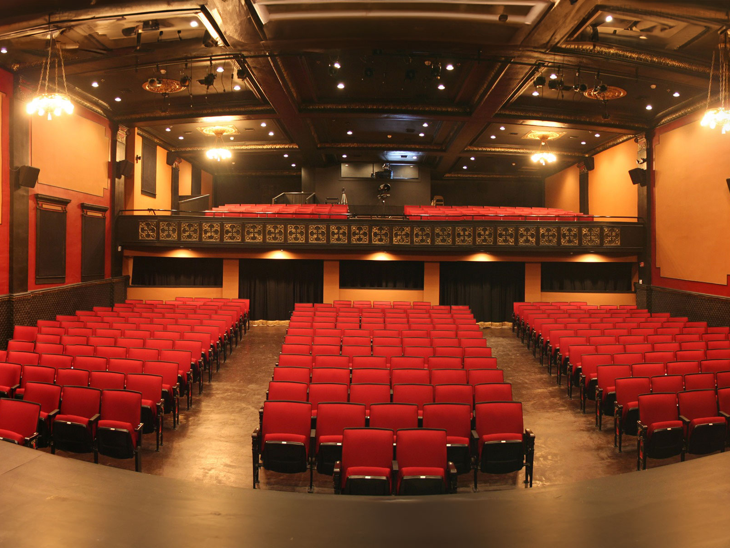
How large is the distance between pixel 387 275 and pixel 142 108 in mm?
8601

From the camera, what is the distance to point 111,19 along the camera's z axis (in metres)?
7.63

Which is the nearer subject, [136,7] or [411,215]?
[136,7]

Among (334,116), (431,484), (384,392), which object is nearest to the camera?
(431,484)

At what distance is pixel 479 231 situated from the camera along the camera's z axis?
13.3 meters

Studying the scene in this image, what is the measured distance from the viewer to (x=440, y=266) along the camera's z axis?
14468mm

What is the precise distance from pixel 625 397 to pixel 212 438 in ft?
16.6

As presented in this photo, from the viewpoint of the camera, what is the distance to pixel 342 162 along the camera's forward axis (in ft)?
61.3

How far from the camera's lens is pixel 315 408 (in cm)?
514

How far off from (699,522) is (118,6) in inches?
356

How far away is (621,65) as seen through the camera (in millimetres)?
8960

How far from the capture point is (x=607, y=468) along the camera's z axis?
4.78m

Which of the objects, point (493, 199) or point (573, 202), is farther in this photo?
point (493, 199)

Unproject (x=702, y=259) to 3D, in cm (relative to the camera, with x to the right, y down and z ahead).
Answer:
(826, -36, 1064)

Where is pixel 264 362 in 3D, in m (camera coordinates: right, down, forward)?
(-2.06, 1.83, 9.31)

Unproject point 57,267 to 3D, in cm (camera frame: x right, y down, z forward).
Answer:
(-727, -14, 1087)

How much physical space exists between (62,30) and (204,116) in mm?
4754

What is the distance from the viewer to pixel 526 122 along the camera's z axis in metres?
12.2

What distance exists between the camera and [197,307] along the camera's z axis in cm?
1103

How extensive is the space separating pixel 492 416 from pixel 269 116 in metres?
10.7

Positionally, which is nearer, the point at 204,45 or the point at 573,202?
the point at 204,45

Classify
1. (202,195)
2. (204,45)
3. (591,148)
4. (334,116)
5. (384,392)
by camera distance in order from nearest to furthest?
(384,392)
(204,45)
(334,116)
(591,148)
(202,195)

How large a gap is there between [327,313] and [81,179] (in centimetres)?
731
